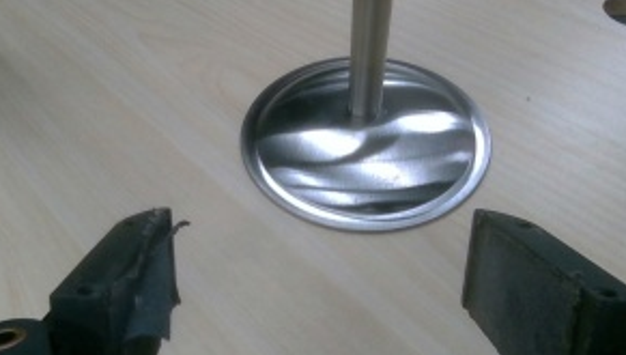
1. How far off is the point at (194, 7) from whoever took this picture? In centimetres, please. Roughly is fine.
39
2. How far off is the point at (349, 220) from whoever took this picture? In centimetres, please. Roughly is fine.
25
3. How far off is the point at (334, 3) from whoever took this picture? In centimetres, please. Roughly is fine.
39
